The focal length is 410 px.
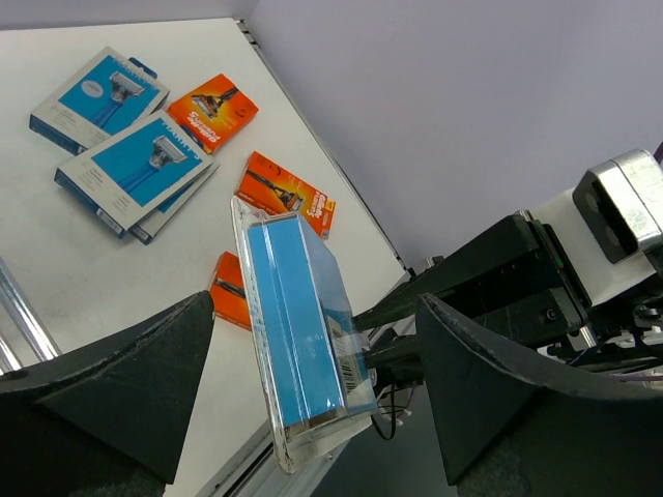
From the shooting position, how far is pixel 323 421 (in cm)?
13.7

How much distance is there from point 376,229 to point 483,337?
84.6 centimetres

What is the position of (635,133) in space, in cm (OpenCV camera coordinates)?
(49.4, -19.4, 64.9)

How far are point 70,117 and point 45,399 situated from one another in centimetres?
63.8

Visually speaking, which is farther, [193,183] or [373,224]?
[373,224]

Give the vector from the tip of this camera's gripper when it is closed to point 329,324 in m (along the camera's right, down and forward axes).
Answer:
(0.005, 0.009, 0.000)

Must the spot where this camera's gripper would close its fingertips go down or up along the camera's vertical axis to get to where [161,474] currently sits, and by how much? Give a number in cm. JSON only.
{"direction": "down", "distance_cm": 4.0}

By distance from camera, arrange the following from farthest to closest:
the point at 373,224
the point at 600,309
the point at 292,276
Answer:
the point at 373,224
the point at 600,309
the point at 292,276

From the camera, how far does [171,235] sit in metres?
0.635

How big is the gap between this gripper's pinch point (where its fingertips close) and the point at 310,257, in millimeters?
17

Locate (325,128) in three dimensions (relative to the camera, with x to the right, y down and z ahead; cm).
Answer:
(-0.9, -29.9, 98.1)

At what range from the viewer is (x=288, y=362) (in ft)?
0.460

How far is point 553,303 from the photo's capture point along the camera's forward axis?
200 mm

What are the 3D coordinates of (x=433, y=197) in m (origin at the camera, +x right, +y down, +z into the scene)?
(0.231, -0.124, 0.905)

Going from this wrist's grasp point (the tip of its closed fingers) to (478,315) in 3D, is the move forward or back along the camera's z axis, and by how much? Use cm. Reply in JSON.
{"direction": "forward", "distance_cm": 8.8}

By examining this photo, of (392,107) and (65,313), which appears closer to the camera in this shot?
(65,313)

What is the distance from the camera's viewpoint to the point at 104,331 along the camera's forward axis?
0.531 m

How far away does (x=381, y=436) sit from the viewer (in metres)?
0.729

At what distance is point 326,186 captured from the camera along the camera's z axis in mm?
887

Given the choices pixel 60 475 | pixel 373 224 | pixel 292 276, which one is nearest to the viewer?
pixel 60 475

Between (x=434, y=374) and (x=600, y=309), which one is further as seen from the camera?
(x=600, y=309)

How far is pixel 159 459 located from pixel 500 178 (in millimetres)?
821

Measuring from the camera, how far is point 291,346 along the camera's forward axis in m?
0.142

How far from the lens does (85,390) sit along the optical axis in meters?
0.072

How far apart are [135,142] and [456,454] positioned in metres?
0.605

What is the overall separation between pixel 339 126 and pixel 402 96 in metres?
0.176

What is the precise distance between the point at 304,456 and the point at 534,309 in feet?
0.443
